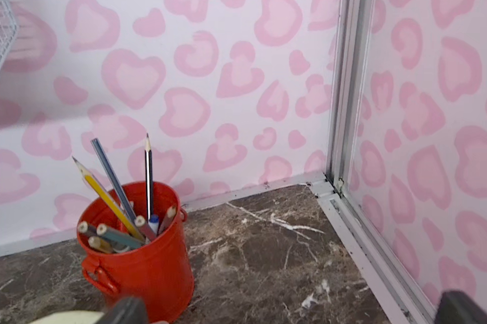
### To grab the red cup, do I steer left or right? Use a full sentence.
The lateral correction needed for the red cup is to the left.

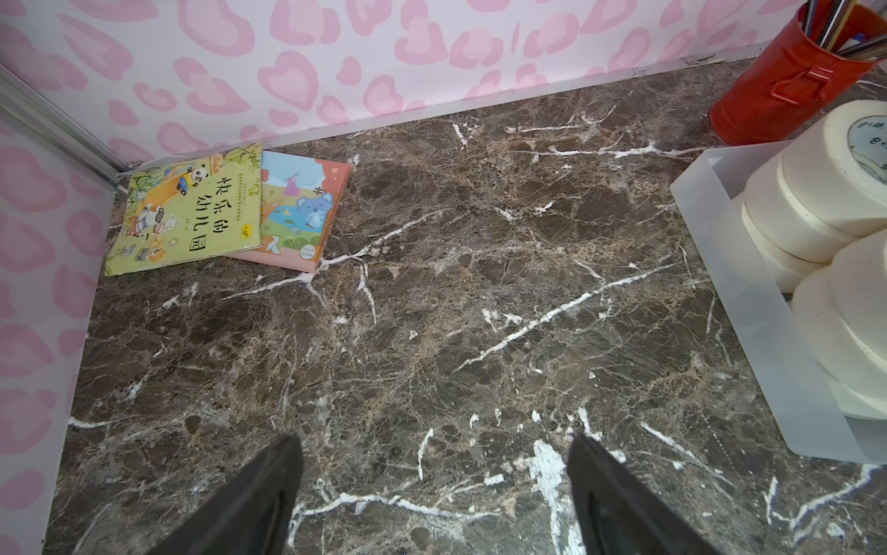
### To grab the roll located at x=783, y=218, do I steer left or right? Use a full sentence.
The lateral correction needed for the roll located at x=783, y=218 is to the right.

